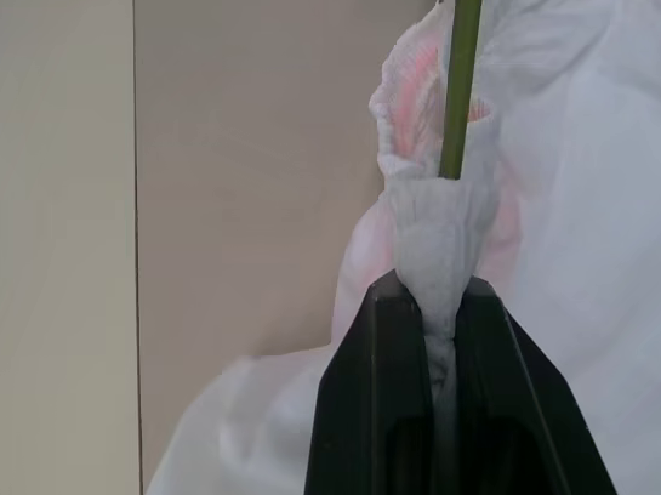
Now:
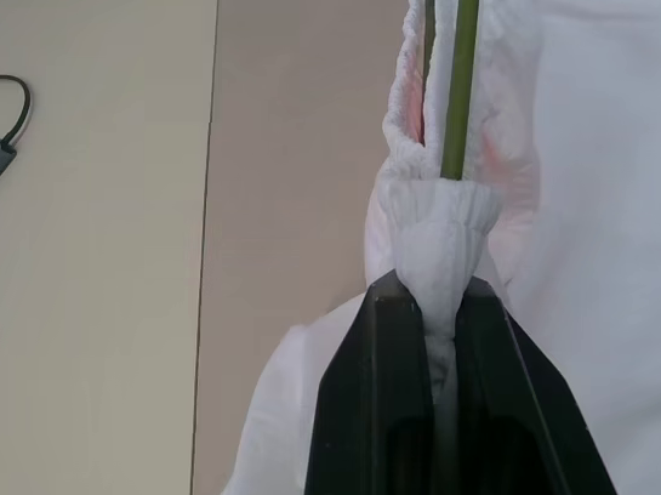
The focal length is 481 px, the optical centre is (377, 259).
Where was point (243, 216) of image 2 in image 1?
[166, 270]
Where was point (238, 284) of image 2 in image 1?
[166, 348]
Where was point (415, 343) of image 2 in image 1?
on the gripper
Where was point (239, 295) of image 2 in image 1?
[168, 361]
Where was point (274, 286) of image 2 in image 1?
[206, 348]
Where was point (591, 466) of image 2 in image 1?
on the gripper
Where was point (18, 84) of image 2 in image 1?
out of view
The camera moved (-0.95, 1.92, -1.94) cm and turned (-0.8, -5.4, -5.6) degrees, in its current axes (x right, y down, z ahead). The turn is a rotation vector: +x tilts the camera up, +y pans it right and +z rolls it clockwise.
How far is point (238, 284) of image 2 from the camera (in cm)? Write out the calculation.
Same point in image 1: (166, 348)
Lens distortion: small
Without the rotation = (166, 348) rotated by (0.8, 5.4, 5.6) degrees = (211, 320)
Parallax in y = 320 - 284 = 36 px
Pixels from centre = 320 - 259 = 61 px
Depth = (focal length * move down - pixels from centre * move ahead) / parallax = (481 * 1.92 - 61 * (-1.94)) / 36 = (923.52 - (-118.34)) / 36 = 1041.86 / 36 = 28.9 cm
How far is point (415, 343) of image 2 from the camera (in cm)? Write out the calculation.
Same point in image 1: it moves with the camera, so can't triangulate
Estimated depth ≈ 6.7 cm
